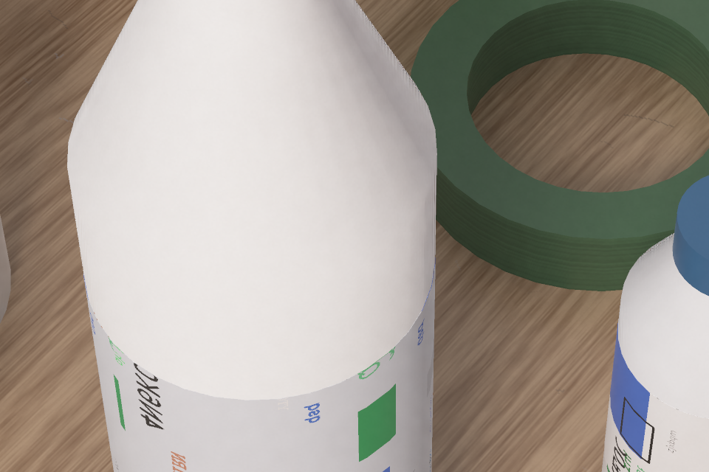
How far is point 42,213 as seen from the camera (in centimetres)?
76.1

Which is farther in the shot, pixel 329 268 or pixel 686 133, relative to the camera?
pixel 686 133

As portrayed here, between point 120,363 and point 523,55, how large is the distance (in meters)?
0.276

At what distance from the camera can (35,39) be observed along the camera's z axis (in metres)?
0.805

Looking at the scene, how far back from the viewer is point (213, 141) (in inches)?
19.35

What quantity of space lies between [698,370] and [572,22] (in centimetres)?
19.4

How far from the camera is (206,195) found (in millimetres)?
497

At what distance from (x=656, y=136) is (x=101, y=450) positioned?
0.196 m

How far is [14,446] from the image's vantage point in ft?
2.326

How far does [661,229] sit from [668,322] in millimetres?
105

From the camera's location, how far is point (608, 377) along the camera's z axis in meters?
0.721

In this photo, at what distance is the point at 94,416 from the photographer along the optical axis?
0.715 meters

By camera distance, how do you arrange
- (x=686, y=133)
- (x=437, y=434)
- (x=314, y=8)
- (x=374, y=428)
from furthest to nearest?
1. (x=686, y=133)
2. (x=437, y=434)
3. (x=374, y=428)
4. (x=314, y=8)

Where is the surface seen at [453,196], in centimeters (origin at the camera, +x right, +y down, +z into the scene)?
(2.8, -1.1, 73.9)

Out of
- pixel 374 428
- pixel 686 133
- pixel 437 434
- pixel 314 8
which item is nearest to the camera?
pixel 314 8

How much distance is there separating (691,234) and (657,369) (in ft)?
0.126

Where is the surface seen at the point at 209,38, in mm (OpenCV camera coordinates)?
(-27, -37, 482)

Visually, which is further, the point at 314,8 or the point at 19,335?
the point at 19,335

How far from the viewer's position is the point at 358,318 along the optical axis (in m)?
0.524

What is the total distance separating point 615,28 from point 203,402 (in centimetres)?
29.0

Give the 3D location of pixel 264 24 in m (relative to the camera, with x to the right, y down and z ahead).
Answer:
(-0.017, -0.039, 0.480)

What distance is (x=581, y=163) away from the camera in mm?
770
